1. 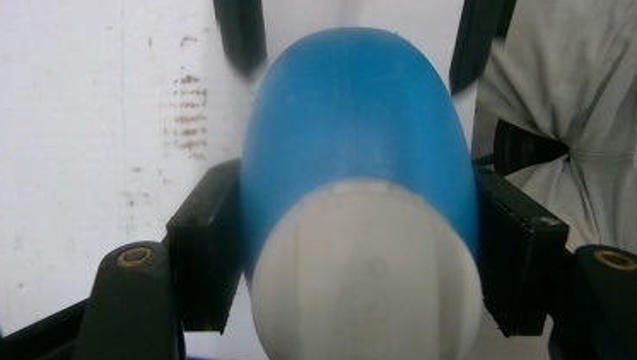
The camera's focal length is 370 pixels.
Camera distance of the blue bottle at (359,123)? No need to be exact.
It's 8cm away.
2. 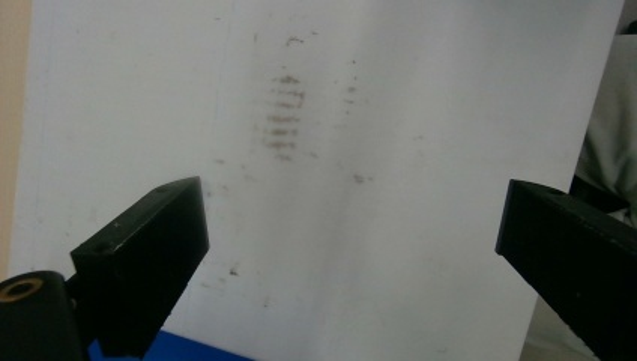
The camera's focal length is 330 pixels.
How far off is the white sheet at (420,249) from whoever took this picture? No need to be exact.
28cm or so.
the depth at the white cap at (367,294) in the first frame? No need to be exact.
6cm or so.
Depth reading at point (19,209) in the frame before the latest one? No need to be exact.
Maybe 35cm.
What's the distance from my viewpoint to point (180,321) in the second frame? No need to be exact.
Maybe 32cm.
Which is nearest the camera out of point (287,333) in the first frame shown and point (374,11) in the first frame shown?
Point (287,333) in the first frame shown is closer to the camera.
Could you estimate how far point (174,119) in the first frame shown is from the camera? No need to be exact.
Somewhere near 32cm.
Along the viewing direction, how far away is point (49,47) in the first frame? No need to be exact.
Approximately 33cm.
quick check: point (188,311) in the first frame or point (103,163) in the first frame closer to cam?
point (188,311) in the first frame
